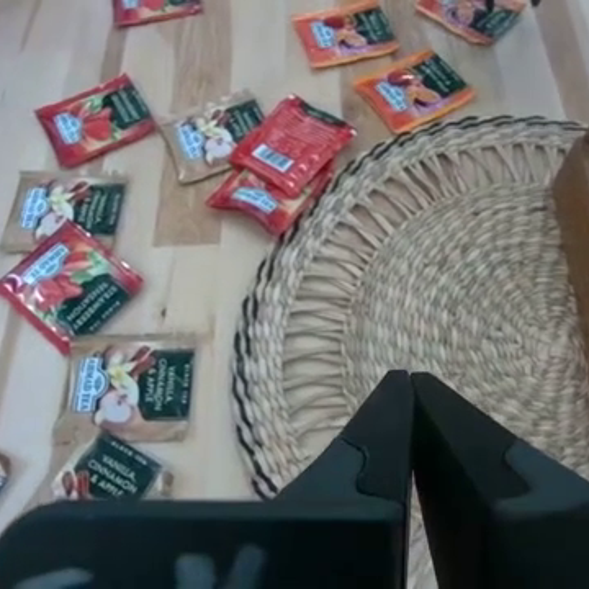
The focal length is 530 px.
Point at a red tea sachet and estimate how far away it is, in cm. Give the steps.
Pixel: (100, 120)
Opposite edges: (50, 140), (142, 101)
Apparent size = √((142 − 50)² + (140 − 101)²) = 100 px
True size ≈ 7.3 cm
Distance = focal length × true size ÷ apparent size = 530 × 7.3 ÷ 100 = 38.7 cm
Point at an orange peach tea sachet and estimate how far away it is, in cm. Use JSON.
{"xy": [416, 90], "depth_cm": 41.9}
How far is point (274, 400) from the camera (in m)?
0.310
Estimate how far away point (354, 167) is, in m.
0.384
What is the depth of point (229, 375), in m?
0.321
